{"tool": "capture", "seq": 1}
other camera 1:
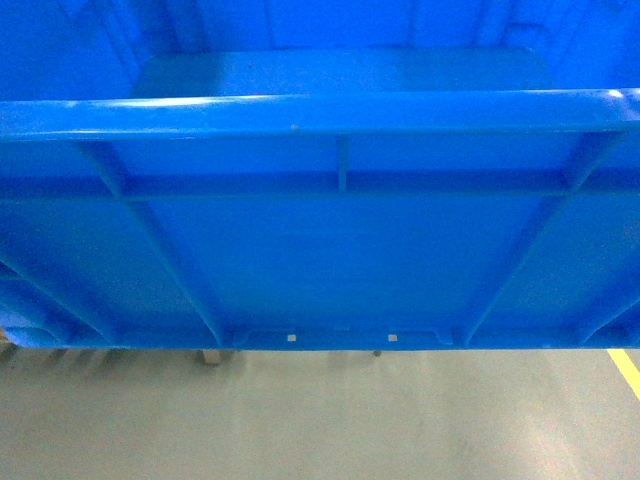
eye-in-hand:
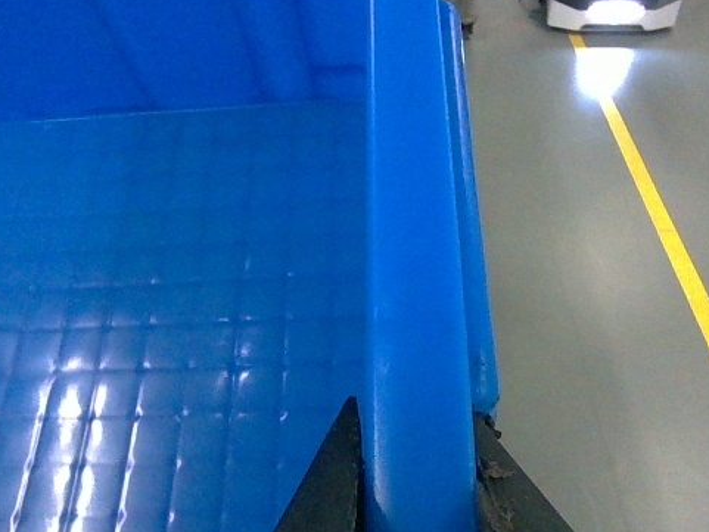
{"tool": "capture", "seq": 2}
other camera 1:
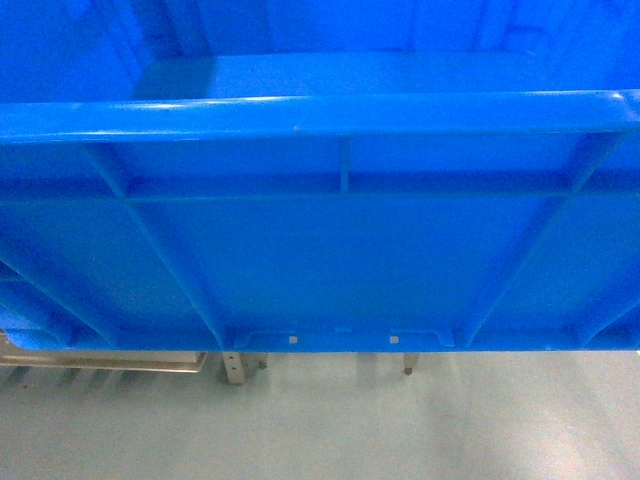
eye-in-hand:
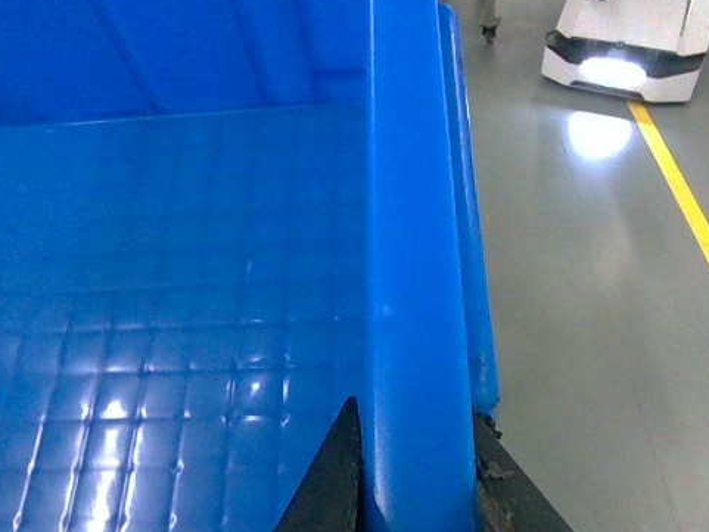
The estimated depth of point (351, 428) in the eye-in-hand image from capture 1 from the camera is 3 inches.
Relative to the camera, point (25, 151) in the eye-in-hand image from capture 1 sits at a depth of 13 inches.
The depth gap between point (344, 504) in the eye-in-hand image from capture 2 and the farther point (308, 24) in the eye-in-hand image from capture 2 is 8 inches.
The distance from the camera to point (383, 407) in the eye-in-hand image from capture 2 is 3 inches.
